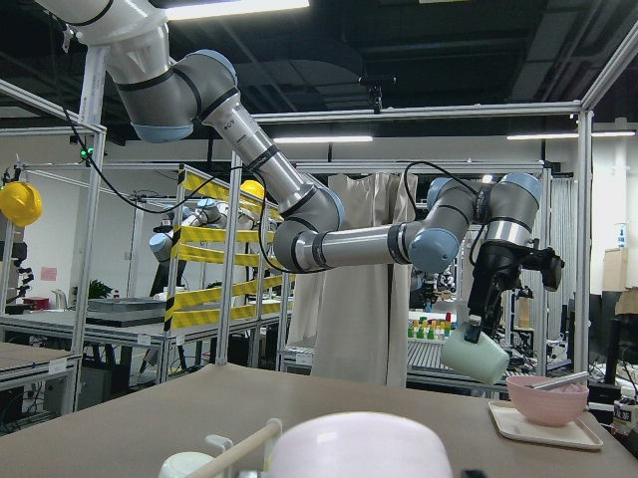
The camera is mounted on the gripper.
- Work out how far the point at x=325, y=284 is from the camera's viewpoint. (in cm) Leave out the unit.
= 221.8
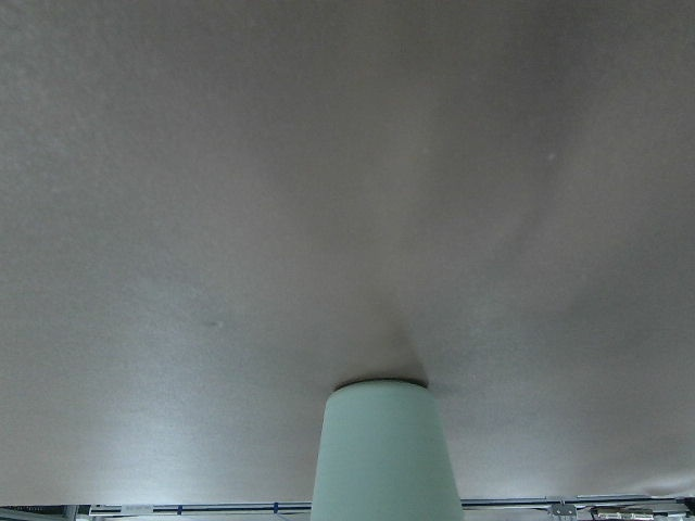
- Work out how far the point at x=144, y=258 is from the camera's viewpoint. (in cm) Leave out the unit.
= 14.5
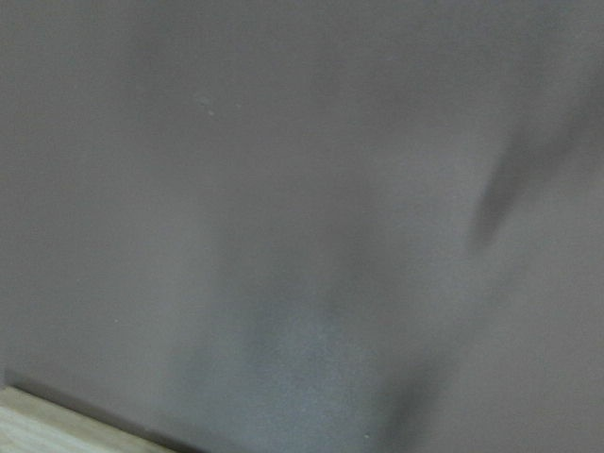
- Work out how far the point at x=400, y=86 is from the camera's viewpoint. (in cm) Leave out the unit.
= 19.2
